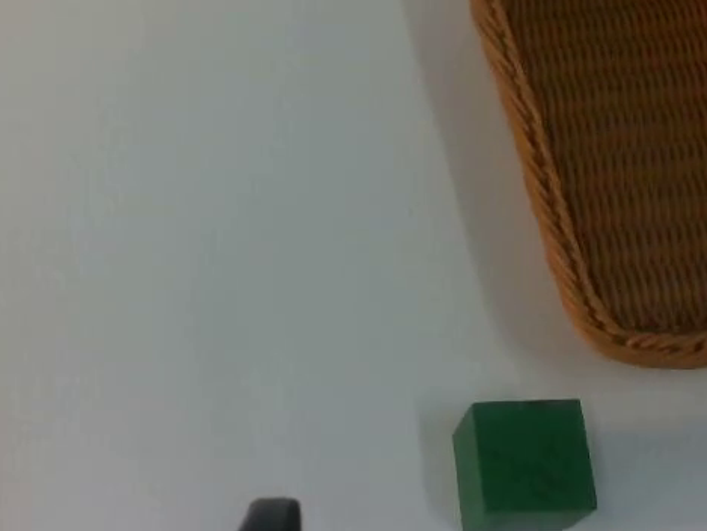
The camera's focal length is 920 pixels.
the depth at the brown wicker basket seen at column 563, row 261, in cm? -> Estimated at 42.1 centimeters.
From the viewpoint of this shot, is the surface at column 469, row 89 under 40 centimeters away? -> No
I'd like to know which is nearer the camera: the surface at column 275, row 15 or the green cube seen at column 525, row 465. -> The green cube seen at column 525, row 465.
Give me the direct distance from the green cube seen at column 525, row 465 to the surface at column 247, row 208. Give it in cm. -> About 20.1 centimeters, straight-line.
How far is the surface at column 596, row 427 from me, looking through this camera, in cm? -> Somewhere near 45.3 centimeters.
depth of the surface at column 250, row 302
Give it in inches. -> Estimated at 18.5 inches.
